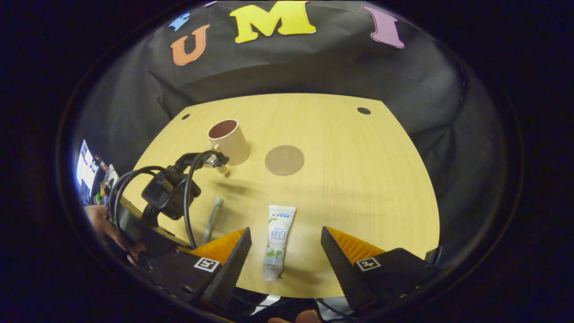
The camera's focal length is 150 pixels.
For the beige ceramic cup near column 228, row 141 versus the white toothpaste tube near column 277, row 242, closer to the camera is the white toothpaste tube.
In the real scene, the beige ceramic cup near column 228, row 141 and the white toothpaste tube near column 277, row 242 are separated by 24.3 centimeters, point to point.
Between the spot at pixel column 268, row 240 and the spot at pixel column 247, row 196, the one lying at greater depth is the spot at pixel column 247, row 196.
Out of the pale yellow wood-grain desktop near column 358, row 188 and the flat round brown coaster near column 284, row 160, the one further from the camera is the flat round brown coaster.
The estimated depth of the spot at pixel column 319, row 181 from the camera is 29.9 centimeters.
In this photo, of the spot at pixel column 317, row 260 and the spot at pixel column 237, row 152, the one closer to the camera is the spot at pixel column 317, row 260.
